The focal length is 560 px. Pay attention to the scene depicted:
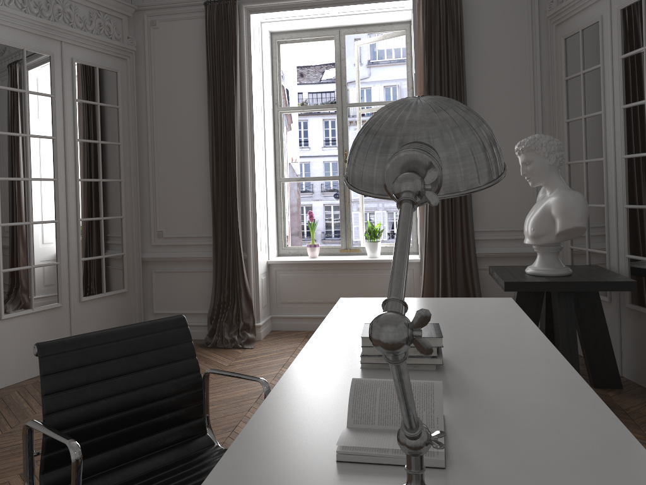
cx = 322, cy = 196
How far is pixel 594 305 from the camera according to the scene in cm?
362

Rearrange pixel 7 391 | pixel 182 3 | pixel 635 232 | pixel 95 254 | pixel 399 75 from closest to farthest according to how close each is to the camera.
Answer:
1. pixel 635 232
2. pixel 7 391
3. pixel 95 254
4. pixel 182 3
5. pixel 399 75

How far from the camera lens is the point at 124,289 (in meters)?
5.07

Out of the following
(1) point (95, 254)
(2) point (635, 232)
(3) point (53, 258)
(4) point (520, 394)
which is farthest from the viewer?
(1) point (95, 254)

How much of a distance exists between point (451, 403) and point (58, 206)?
389cm

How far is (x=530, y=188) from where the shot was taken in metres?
4.75

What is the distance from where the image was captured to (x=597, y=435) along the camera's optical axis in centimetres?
126

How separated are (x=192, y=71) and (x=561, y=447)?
4.73 metres

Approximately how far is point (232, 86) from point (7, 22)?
183cm

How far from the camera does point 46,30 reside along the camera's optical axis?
439 centimetres

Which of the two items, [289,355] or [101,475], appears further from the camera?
[289,355]

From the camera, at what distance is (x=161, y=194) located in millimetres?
5316

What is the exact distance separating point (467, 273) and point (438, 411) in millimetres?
3565

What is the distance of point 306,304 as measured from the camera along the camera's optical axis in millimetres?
5445

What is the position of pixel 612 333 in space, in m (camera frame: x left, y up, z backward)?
(-2.04, -0.96, -3.94)

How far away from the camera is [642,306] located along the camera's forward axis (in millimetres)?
3612

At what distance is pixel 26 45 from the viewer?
4.25 metres

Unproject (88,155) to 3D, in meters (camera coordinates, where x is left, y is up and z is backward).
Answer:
(2.00, 0.35, -4.76)

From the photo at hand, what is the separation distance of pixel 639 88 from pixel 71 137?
167 inches

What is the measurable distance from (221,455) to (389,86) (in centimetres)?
730

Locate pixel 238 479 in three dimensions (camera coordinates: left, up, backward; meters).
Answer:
(0.17, -0.56, -1.11)

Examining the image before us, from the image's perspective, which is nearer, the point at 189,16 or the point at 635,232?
the point at 635,232

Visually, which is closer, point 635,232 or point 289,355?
point 635,232
